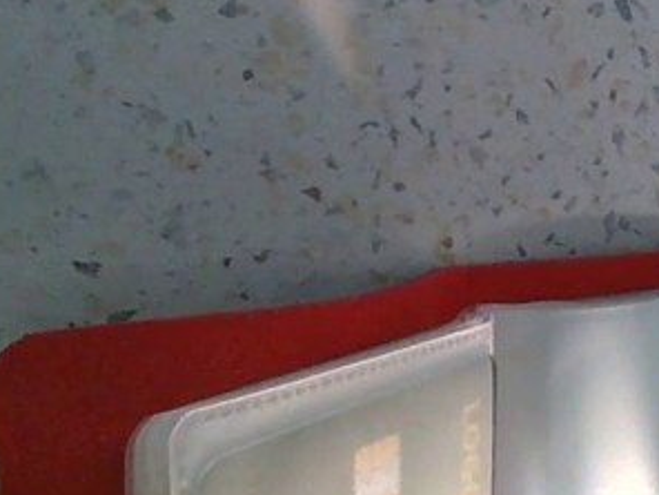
Depth reading at point (459, 210)? [cm] 13.1 cm
depth from camera for point (453, 83)
[cm] 12.9 cm
Tell which is farther away: point (306, 264) or point (613, 233). point (613, 233)
What's the z-distance of point (617, 464) from the camera? [cm] 13.0 cm
How far apart, point to point, are point (217, 404) and point (453, 83)? [cm] 6.1 cm
Find the depth of point (217, 404). [cm] 9.7 cm
the depth at point (602, 30)? [cm] 13.9 cm
how far away is point (459, 210) from point (602, 30)
[cm] 4.0 cm
